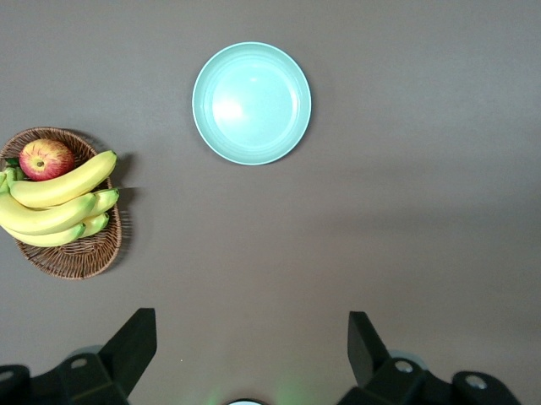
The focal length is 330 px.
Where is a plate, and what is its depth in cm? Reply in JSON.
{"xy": [252, 99], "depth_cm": 56.1}
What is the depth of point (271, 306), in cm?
65.0
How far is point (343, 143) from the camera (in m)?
0.58
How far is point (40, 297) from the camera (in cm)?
65.2
